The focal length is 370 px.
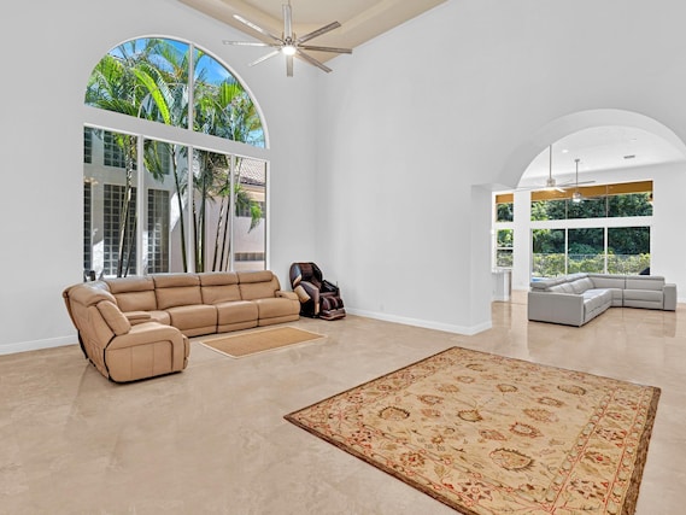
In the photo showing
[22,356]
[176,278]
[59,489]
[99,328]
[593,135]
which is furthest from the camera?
[593,135]

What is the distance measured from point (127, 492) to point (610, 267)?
13237 mm

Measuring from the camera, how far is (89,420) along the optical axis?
2.93 meters

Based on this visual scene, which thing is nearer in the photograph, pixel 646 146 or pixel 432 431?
pixel 432 431

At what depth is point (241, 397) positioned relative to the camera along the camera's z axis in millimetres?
3392

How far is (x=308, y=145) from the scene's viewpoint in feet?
27.0

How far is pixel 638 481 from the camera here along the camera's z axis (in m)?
2.16

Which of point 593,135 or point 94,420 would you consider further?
point 593,135

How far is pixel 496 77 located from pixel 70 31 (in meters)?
5.99

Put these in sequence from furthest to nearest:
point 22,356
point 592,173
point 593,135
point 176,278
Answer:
point 592,173
point 593,135
point 176,278
point 22,356

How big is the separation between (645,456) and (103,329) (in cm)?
452

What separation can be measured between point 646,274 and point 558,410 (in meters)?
10.5

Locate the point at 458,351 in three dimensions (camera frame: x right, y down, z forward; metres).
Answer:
(1.52, 1.23, 4.91)

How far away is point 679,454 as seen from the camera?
2.46m

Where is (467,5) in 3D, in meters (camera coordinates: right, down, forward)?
(1.94, -3.93, 5.83)

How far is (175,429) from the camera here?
2773mm

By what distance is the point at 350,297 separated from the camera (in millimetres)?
7651

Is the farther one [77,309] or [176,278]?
[176,278]

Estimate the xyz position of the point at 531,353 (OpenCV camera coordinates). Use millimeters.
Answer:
(2457, 1259, 4866)

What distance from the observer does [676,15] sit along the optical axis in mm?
4151

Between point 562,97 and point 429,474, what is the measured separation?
5.01m

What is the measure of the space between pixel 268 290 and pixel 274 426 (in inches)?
169

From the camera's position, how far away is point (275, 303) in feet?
21.5
